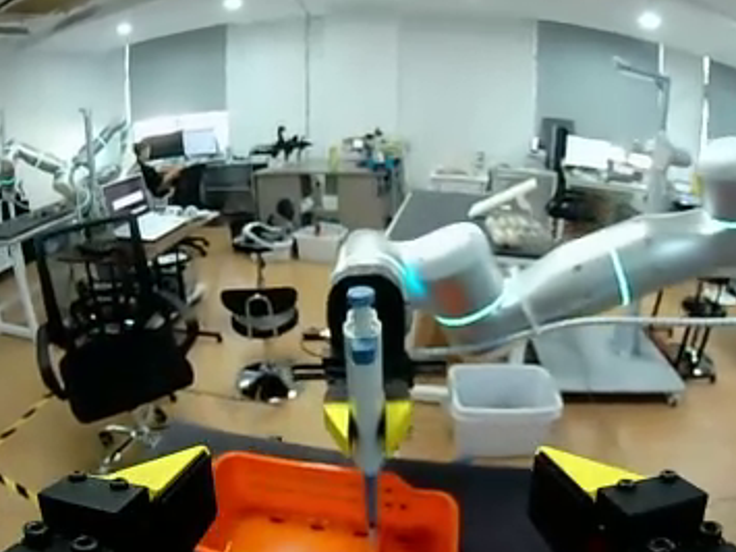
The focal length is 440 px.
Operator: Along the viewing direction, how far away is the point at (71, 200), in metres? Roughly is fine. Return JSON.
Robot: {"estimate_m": 2.17}
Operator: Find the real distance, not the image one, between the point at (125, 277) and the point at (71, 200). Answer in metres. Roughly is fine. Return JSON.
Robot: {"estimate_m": 1.19}
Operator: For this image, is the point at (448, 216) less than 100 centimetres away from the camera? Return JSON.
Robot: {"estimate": false}
